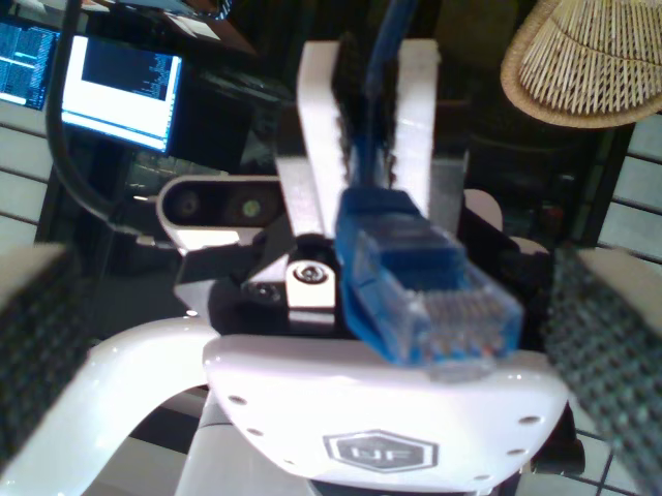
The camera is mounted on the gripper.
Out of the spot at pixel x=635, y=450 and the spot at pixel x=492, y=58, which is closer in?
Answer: the spot at pixel x=635, y=450
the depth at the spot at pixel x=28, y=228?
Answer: 2.41m
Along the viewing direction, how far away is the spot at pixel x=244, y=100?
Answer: 2.40m
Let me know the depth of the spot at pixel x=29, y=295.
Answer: 0.11m
